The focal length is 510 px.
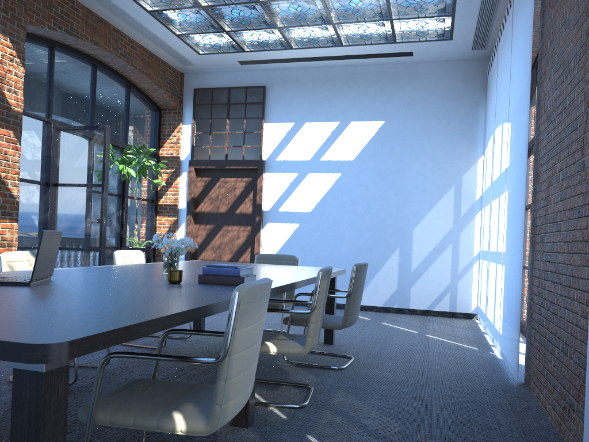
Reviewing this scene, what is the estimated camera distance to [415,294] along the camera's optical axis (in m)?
8.05

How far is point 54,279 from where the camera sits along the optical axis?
2912 millimetres

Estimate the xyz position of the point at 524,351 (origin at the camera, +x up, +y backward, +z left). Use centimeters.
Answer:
(-119, -553, -249)

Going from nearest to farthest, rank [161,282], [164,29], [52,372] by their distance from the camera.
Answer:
1. [52,372]
2. [161,282]
3. [164,29]

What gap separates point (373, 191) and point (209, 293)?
6.02 meters

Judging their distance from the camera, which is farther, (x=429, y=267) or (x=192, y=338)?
(x=429, y=267)

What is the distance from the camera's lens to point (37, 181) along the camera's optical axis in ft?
21.2

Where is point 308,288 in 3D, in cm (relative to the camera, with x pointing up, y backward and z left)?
(-78, -851, -24)

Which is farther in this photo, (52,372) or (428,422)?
(428,422)

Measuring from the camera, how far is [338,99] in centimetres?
841

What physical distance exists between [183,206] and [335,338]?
4.48 meters

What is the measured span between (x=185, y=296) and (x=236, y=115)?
22.6 ft

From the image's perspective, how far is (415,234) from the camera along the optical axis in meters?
8.07

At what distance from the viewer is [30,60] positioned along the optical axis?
20.7ft

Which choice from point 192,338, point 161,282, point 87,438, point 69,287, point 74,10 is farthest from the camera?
point 74,10

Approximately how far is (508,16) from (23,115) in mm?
5832

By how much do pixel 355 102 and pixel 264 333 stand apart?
559cm

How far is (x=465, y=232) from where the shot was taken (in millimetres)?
7872

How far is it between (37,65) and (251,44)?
9.74 ft

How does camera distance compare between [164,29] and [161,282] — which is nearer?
[161,282]

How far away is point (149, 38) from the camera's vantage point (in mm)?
7531

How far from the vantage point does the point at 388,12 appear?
6419mm

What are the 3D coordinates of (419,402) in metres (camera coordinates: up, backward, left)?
(-1.13, -3.58, -0.87)
